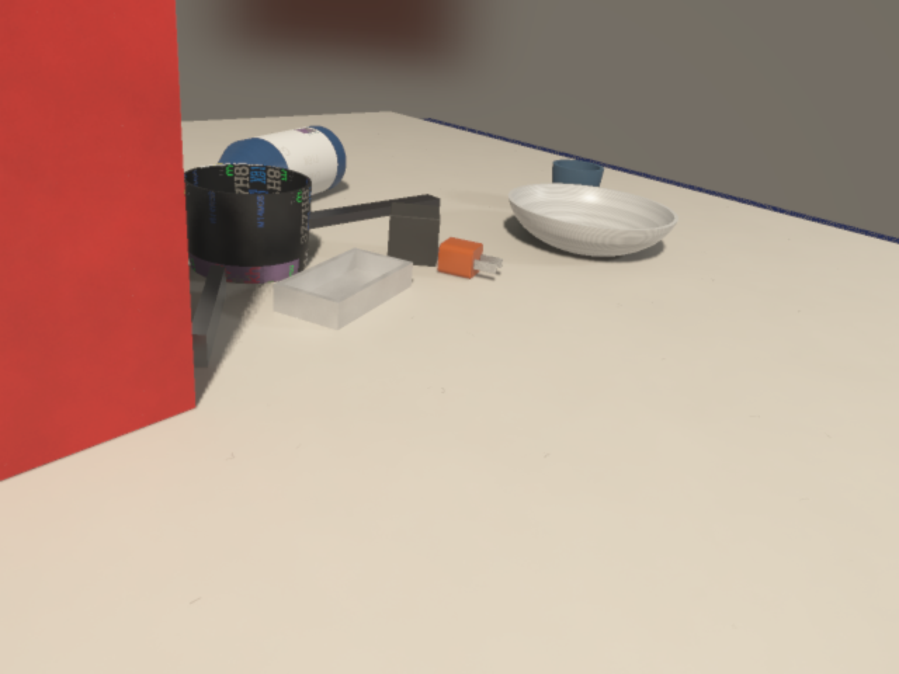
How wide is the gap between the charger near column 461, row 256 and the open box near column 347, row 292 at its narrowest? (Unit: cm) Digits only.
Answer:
3.2
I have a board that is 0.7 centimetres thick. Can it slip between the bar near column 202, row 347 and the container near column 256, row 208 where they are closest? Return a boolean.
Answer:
true
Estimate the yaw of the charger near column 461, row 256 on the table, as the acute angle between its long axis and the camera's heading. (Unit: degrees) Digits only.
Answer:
71
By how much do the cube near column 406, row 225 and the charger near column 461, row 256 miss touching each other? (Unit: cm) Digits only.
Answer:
0.5
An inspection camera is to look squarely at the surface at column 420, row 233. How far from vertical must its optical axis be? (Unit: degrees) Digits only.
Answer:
90
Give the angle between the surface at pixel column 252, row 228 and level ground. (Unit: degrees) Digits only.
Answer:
89
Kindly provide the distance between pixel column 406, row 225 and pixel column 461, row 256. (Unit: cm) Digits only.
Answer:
4.3
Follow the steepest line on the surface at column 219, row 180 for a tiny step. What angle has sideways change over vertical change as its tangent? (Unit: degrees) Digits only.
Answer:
0
